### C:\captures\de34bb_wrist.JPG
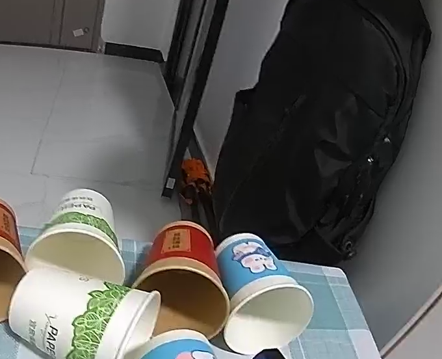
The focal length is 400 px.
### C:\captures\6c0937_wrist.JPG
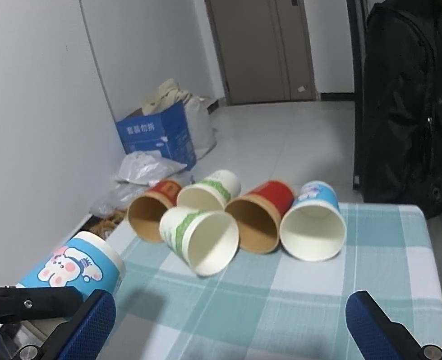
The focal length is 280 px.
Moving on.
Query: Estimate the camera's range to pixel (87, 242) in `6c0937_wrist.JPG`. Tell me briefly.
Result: Looks like 18.0 centimetres.
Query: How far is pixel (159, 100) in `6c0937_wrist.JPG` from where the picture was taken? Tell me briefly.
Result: I'd say 147.4 centimetres.
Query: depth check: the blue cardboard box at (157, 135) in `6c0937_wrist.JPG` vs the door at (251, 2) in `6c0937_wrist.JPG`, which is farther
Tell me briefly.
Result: My answer is the door.
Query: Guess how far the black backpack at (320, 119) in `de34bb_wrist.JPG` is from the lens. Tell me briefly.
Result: Depth: 45.9 centimetres.
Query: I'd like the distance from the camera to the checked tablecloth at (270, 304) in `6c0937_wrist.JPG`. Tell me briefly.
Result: Maybe 24.4 centimetres.
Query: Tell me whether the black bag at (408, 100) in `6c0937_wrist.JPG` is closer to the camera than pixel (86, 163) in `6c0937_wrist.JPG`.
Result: Yes
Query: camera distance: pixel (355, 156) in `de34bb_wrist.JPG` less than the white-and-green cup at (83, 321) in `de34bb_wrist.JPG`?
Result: No
